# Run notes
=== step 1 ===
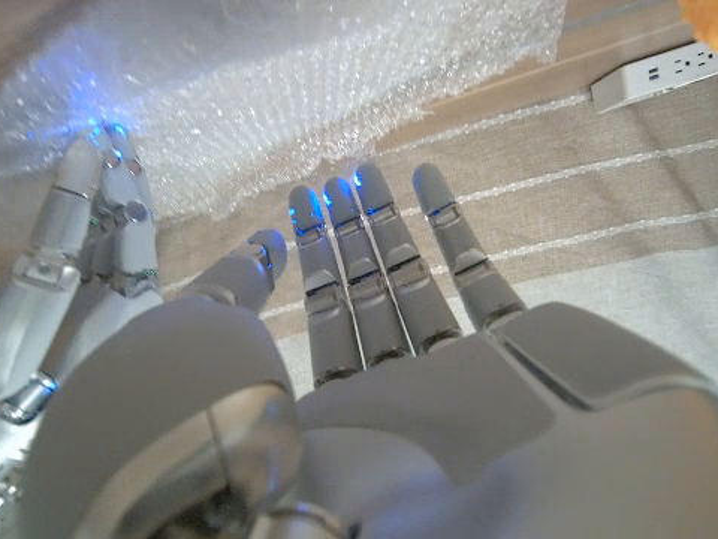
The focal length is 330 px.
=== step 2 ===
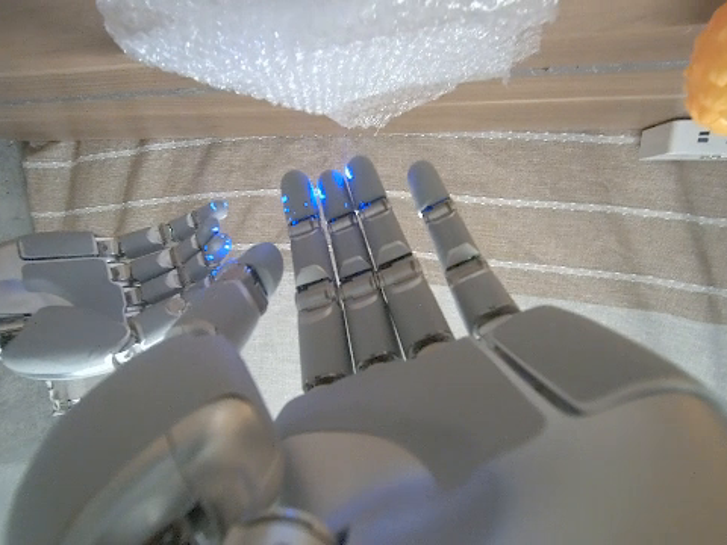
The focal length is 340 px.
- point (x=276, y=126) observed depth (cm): 60
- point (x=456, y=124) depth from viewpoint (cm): 58
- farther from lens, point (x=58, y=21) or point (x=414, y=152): point (x=414, y=152)
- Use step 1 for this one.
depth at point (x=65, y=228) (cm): 18
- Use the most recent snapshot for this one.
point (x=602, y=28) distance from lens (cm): 28
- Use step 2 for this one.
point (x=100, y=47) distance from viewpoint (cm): 30
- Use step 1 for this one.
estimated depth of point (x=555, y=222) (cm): 60
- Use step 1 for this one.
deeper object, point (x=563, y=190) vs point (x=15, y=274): point (x=563, y=190)
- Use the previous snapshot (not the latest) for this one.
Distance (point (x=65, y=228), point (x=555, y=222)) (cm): 66
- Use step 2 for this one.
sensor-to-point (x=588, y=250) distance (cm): 64
